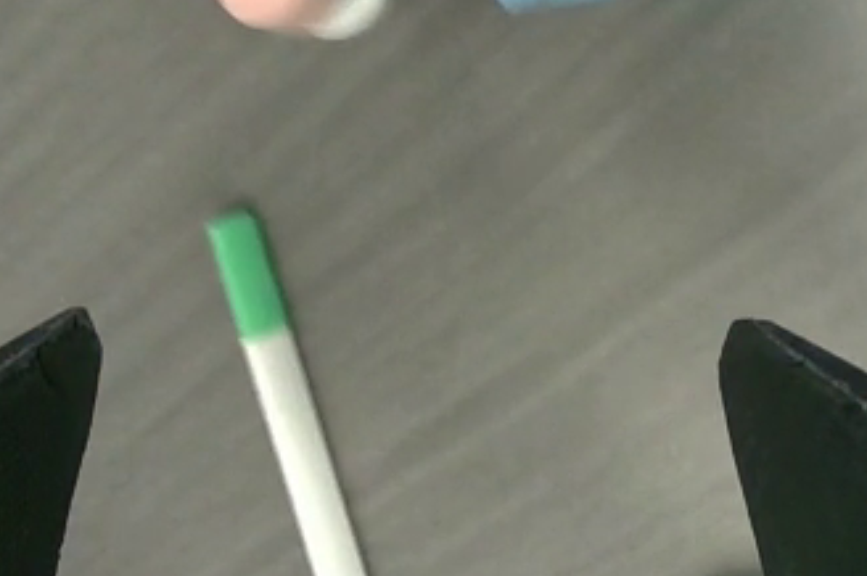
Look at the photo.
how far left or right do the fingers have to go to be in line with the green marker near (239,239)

4.6 cm left

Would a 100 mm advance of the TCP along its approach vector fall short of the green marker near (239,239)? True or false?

False

